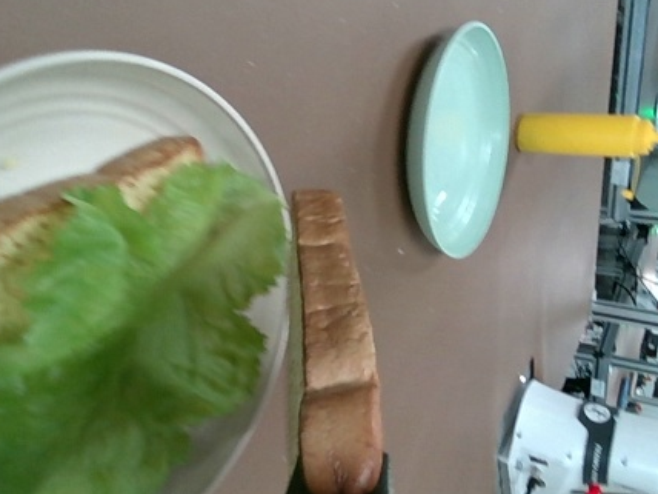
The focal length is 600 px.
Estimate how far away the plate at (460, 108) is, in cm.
50.7
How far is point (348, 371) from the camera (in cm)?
14.4
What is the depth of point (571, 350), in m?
1.39
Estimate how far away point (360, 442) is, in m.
0.13
